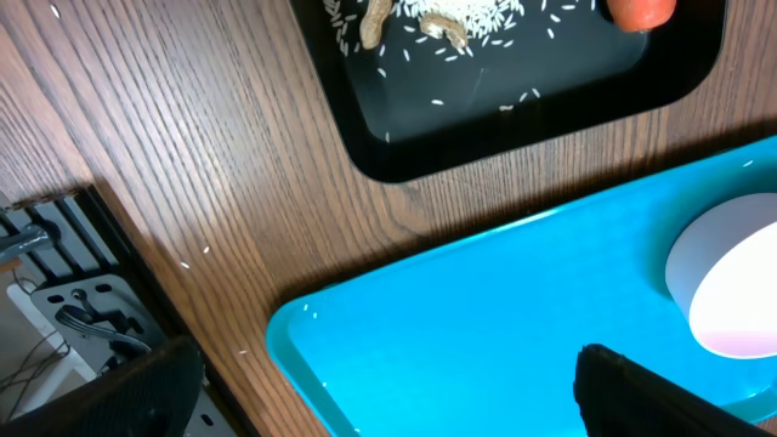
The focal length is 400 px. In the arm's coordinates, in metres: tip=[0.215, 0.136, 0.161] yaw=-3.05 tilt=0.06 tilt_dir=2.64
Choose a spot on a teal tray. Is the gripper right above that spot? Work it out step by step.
Teal tray: at (425, 351)
Spot straight below the gripper: (376, 150)
Gap right in the image ≈ 0.040 m
Gap up in the image ≈ -0.178 m
Image right, in the arm's axes = (cos(yaw), sin(yaw)) = (cos(-3.05), sin(-3.05)) = (-0.996, -0.091)
Image up, in the arm's axes = (-sin(yaw), cos(yaw)) = (0.091, -0.996)
Move = gap right × image right + gap up × image up = 0.040 × (-0.996, -0.091) + (-0.178) × (0.091, -0.996) = (-0.056, 0.174) m
Goal = tip + move = (0.215, 0.136) + (-0.056, 0.174) = (0.159, 0.310) m
Distance to move = √((-0.056)² + 0.174²) = 0.183 m
Lined up (within 0.02 m)? 0.183 ≥ 0.02, so no
